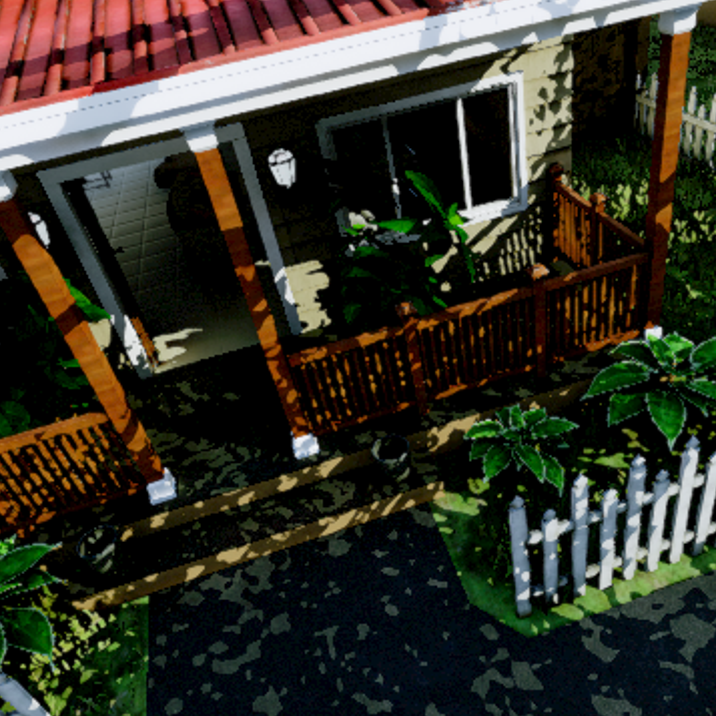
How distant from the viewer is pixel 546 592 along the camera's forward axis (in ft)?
14.1

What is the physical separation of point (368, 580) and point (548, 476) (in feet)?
5.26

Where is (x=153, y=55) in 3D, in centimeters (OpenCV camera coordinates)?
(-113, -170, 365)

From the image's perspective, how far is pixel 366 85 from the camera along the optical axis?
5.66 metres

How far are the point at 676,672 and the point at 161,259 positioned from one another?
773cm

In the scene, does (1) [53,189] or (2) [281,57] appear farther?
(1) [53,189]

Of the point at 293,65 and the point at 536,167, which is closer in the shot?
the point at 293,65

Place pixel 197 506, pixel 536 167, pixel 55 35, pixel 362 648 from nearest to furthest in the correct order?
1. pixel 55 35
2. pixel 362 648
3. pixel 197 506
4. pixel 536 167

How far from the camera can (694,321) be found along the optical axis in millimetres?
6363

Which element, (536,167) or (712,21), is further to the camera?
(712,21)

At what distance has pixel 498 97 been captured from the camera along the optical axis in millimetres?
7595

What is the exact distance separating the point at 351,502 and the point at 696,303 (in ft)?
13.5

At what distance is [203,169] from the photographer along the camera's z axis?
3.96m

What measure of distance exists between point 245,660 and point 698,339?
16.4 feet

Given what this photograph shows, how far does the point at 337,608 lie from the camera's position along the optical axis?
4719 millimetres

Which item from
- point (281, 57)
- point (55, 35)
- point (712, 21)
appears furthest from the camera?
point (712, 21)

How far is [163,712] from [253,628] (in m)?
0.76

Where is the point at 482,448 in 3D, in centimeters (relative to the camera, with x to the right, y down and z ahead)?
(103, 74, 522)

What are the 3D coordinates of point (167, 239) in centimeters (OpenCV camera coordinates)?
(-277, -175, 960)

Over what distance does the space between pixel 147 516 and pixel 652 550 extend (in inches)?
150

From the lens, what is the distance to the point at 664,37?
13.8ft

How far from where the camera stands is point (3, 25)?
4.25 m

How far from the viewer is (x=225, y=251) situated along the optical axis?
8.10 meters
